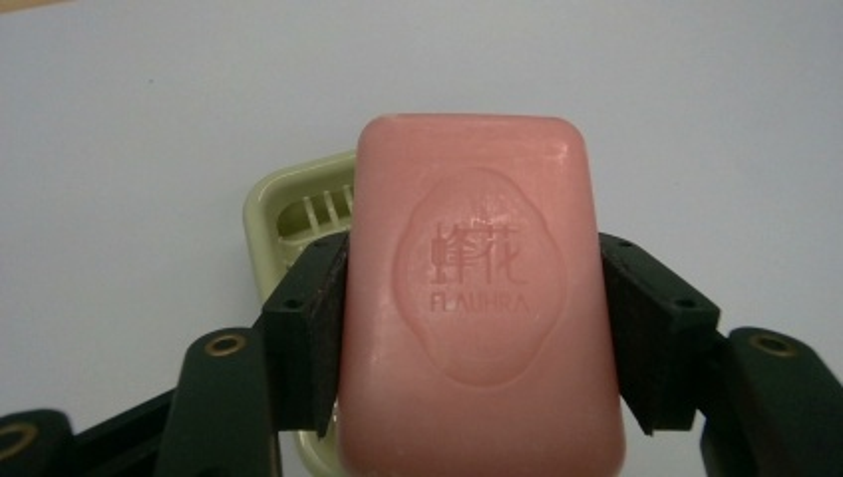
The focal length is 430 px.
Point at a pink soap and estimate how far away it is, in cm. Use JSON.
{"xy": [478, 382], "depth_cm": 7.3}
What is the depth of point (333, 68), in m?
0.252
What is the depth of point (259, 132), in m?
0.227
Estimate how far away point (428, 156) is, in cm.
8.4
